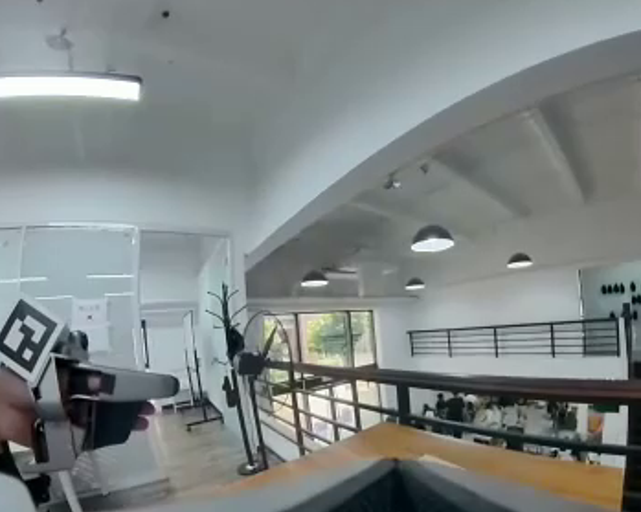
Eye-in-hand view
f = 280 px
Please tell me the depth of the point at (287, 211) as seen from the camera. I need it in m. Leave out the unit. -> 2.335
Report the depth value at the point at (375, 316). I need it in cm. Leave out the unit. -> 718.8
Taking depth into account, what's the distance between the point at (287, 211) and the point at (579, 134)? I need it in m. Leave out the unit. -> 4.045
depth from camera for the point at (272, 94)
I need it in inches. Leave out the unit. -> 110.0
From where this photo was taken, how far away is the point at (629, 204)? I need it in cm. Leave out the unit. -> 343.8
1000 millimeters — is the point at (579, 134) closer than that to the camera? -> No
